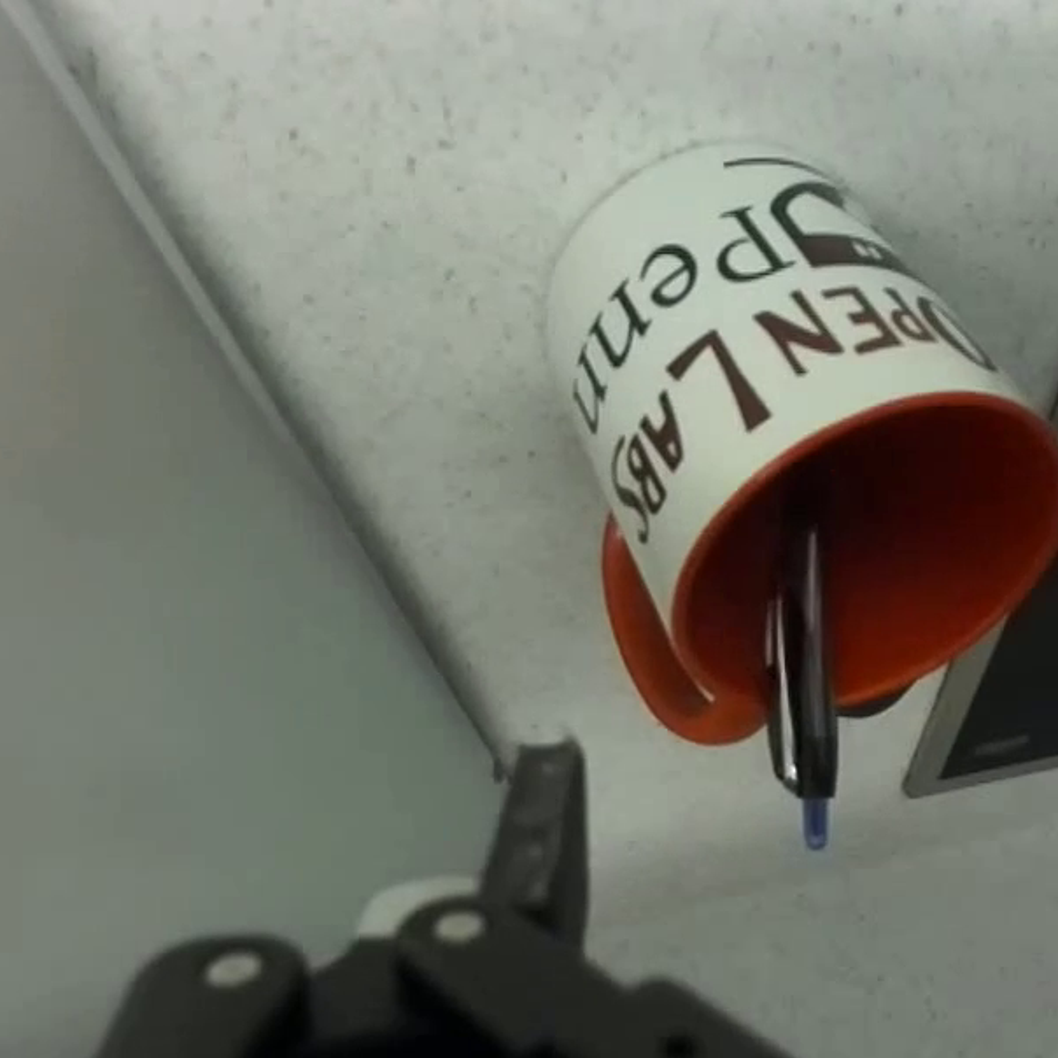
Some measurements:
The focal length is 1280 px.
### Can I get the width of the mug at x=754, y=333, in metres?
approximately 0.083 m

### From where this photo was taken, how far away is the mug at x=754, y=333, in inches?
approximately 9.4 in

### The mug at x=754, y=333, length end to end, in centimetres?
approximately 12.4 cm

